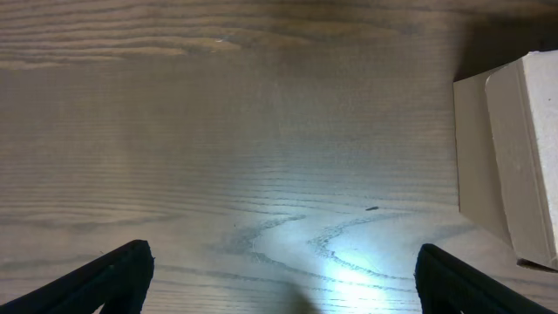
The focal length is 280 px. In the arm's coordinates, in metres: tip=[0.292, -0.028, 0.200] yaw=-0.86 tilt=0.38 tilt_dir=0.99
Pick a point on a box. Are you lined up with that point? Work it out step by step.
Box: pixel (511, 149)
Going straight down, the gripper lands at: (302, 170)
Gap right in the image: about 0.149 m
Gap up in the image: about 0.031 m
Image right, in the arm's axes = (cos(yaw), sin(yaw)) = (cos(-0.86), sin(-0.86)) = (0.652, -0.758)
Image up, in the arm's axes = (-sin(yaw), cos(yaw)) = (0.758, 0.652)
Move = gap right * image right + gap up * image up = 0.149 * (0.652, -0.758) + 0.031 * (0.758, 0.652) = (0.121, -0.093) m
New position = tip + move = (0.292, -0.028) + (0.121, -0.093) = (0.413, -0.121) m
Distance to move = sqrt(0.121^2 + (-0.093)^2) = 0.153 m
Lined up (within 0.02 m)? 0.153 >= 0.02, so no
